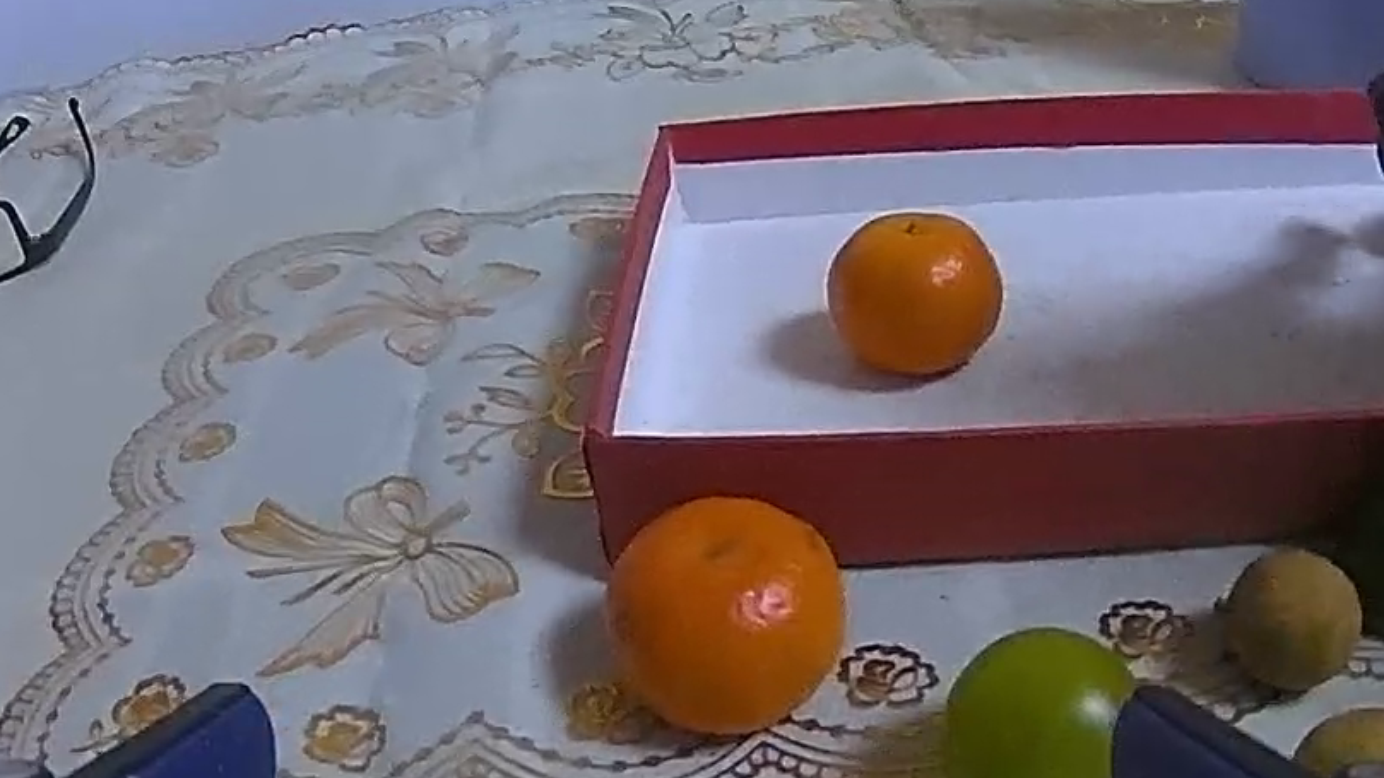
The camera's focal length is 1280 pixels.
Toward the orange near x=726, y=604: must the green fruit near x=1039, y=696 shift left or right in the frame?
Left
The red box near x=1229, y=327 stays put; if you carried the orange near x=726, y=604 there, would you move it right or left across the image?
Right
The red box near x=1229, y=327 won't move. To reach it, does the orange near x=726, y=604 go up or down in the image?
Up
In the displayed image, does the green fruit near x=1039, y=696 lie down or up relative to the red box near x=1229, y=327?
Down
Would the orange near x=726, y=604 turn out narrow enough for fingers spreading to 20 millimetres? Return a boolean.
False
